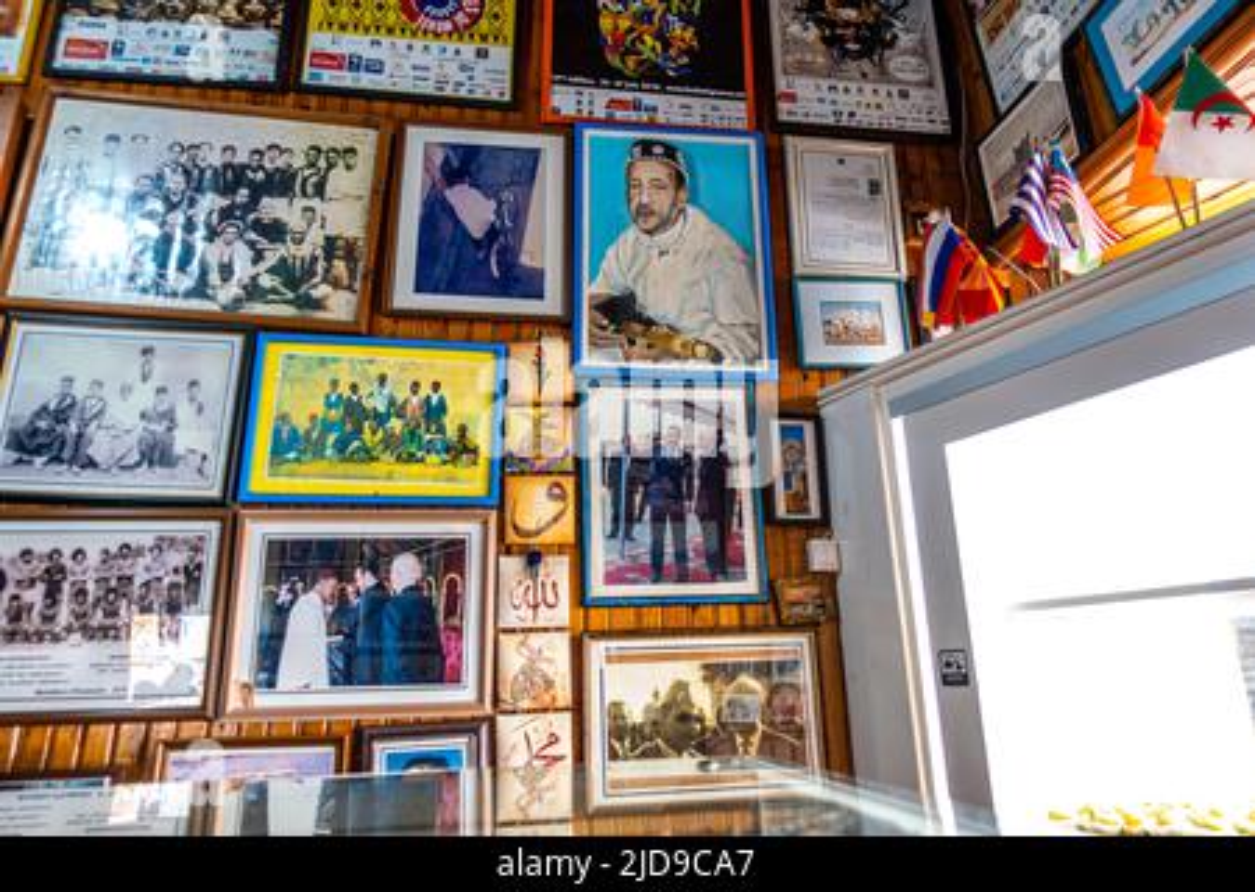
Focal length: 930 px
Tell me how long the photo of crowd at pixel (199, 213) is, end to end. (Unit: feet) No need to be exact. Tell me briefly.
I'd put the photo of crowd at pixel (199, 213) at 2 feet.

Can you tell how far the moroccan flag at pixel (1144, 163) is from the camera in feet? No need to be exact. Tell me briefly.
About 5 feet from the camera.

Ranking the framed photo of man in white robe at pixel (673, 252) and the framed photograph at pixel (361, 614) by distance from the camera, which comes out farther? Tell me briefly.
The framed photo of man in white robe is the more distant one.

What depth does the camera see the framed certificate at in feet? No need to be exact. Tell me briefly.
The camera is 7 feet from the framed certificate.

